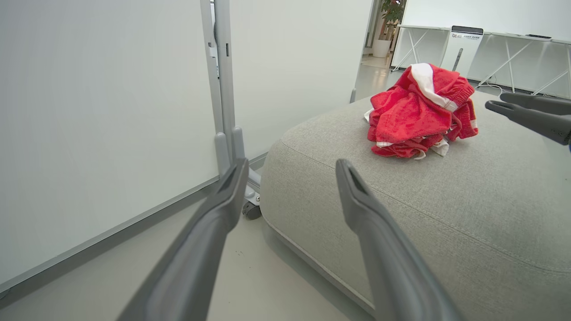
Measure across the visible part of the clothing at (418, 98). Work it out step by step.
Actual size: about 16.2 cm
Edge pixels: (416, 64), (424, 156)
Size in pixels = sqrt((424 - 416)^2 + (156 - 64)^2) = 92 px
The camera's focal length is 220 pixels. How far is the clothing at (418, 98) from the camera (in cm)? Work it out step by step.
Depth = focal length * actual size / size in pixels = 220 * 16.2 / 92 = 38.7 cm
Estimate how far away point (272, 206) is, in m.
0.511
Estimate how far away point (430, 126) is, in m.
0.344
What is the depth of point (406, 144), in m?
0.360
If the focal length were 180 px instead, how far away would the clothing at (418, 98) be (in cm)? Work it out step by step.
Depth = focal length * actual size / size in pixels = 180 * 16.2 / 92 = 31.7 cm
